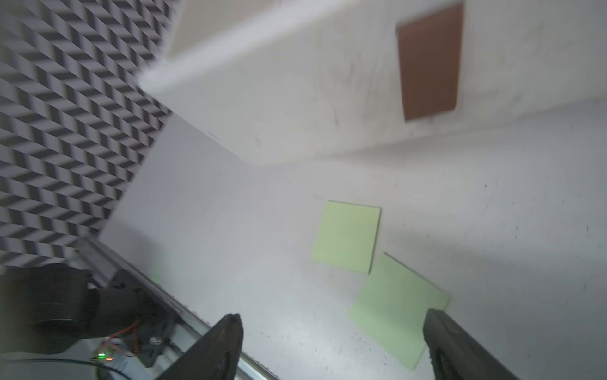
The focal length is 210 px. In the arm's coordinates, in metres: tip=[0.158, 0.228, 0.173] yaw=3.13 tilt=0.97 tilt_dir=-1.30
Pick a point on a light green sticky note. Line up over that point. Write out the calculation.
Light green sticky note: pixel (395, 300)
Going straight down, the gripper lands at: (372, 312)
Error right in the image ≈ 0.025 m
Error up in the image ≈ 0.012 m
Image right, in the arm's axes = (cos(yaw), sin(yaw)) = (cos(3.13), sin(3.13)) = (-1.000, 0.012)
Image up, in the arm's axes = (-sin(yaw), cos(yaw)) = (-0.012, -1.000)
Move = error right × image right + error up × image up = 0.025 × (-1.000, 0.012) + 0.012 × (-0.012, -1.000) = (-0.025, -0.012) m
Target = tip + move = (0.158, 0.228) + (-0.025, -0.012) = (0.133, 0.216) m
Distance to move = √((-0.025)² + (-0.012)²) = 0.028 m
Lined up before the move (within 0.02 m)? 0.028 ≥ 0.02, so no
